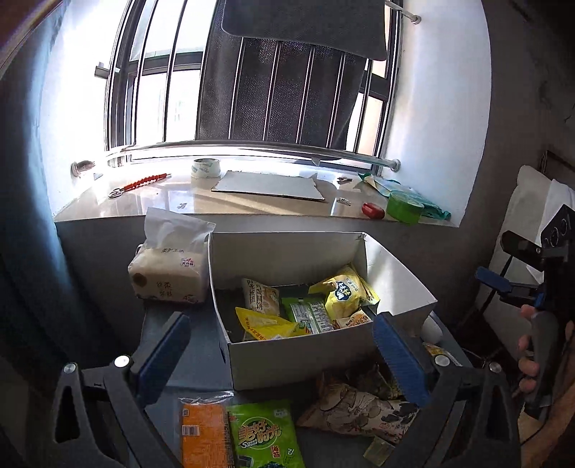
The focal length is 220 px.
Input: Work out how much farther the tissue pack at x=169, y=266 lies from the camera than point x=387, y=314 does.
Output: How much farther the tissue pack at x=169, y=266 is than point x=387, y=314 from the camera: 8.4 in.
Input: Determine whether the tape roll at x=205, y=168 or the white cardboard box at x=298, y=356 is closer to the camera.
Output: Checking the tape roll at x=205, y=168 against the white cardboard box at x=298, y=356, the one with less depth is the white cardboard box.
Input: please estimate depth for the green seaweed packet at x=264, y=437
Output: From the lens, the green seaweed packet at x=264, y=437 is about 7.0 in away.
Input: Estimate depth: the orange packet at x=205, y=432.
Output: Relative to the camera, the orange packet at x=205, y=432 sits at a depth of 6.6 in.
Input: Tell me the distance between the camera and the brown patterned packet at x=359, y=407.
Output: The distance between the camera and the brown patterned packet at x=359, y=407 comes out to 7.6 in.
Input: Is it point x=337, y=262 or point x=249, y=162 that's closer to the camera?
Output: Looking at point x=337, y=262 and point x=249, y=162, what sits nearer the lens is point x=337, y=262.
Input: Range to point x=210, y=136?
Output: Point x=210, y=136 sits 27.4 in from the camera.
